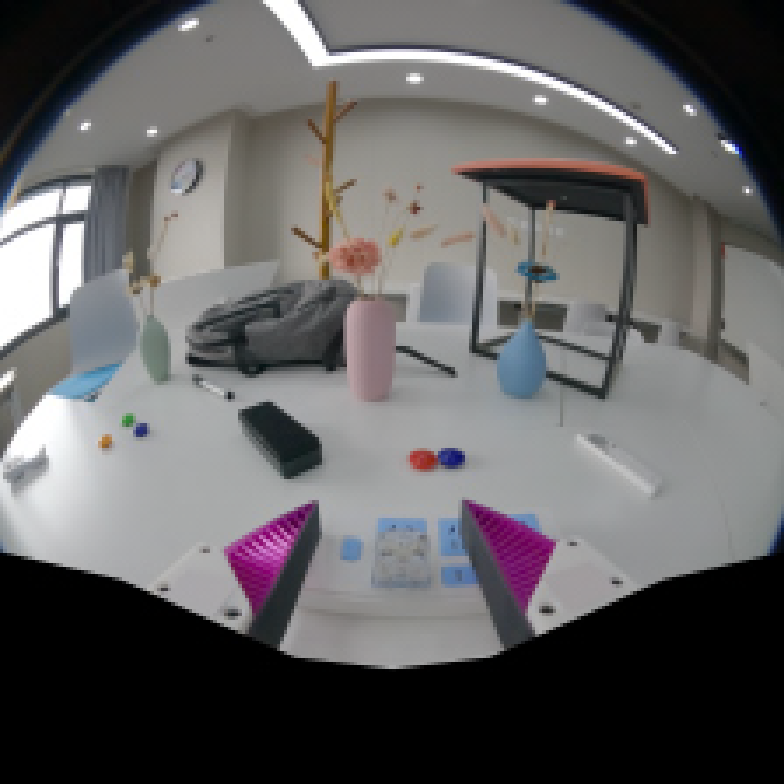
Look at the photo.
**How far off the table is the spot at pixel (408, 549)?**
6.4 centimetres.

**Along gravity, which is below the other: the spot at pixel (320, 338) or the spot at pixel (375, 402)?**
The spot at pixel (375, 402).

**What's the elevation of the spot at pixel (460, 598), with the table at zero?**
3.1 centimetres.

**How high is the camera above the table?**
21.0 centimetres.

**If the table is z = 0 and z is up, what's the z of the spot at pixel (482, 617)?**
0.0 centimetres.

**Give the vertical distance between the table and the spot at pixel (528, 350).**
8.6 centimetres.

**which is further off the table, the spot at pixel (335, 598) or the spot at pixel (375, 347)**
The spot at pixel (375, 347).

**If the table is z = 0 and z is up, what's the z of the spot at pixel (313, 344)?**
5.4 centimetres.

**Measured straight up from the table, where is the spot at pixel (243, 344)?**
6.3 centimetres.

